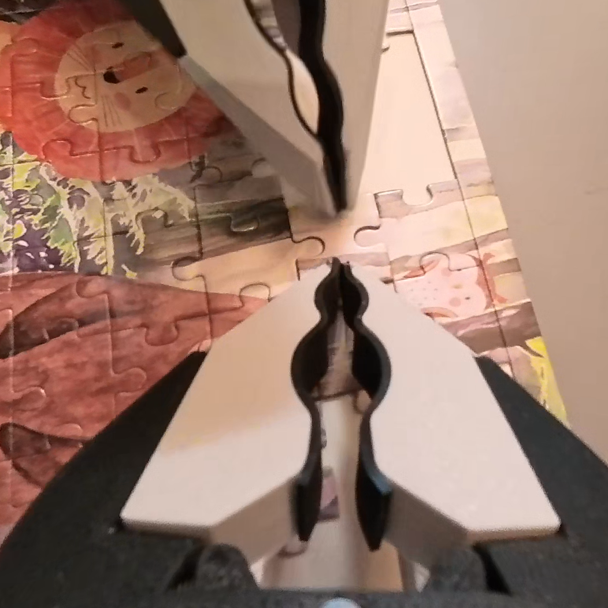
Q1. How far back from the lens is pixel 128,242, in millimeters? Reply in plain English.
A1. About 166 millimetres from the camera.

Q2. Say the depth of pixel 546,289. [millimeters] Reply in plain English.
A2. I'd estimate 153 millimetres.

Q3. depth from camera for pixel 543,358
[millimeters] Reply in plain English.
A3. Maybe 146 millimetres.

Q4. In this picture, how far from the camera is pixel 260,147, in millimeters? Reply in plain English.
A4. Pixel 260,147 sits about 137 millimetres away.

